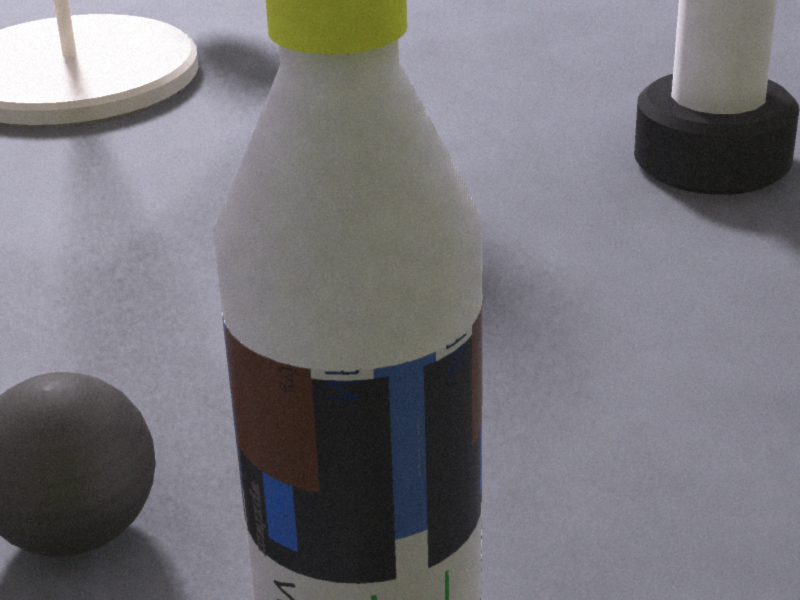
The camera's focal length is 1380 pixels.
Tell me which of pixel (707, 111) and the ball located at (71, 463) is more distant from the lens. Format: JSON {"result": "pixel (707, 111)"}
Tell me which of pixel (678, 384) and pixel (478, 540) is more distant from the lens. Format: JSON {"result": "pixel (678, 384)"}
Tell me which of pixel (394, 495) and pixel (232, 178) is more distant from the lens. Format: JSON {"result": "pixel (232, 178)"}
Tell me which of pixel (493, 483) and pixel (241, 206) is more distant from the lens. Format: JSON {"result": "pixel (493, 483)"}
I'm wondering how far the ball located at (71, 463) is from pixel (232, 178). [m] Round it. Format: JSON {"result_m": 0.28}
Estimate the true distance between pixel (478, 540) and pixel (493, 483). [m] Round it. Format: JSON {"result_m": 0.10}
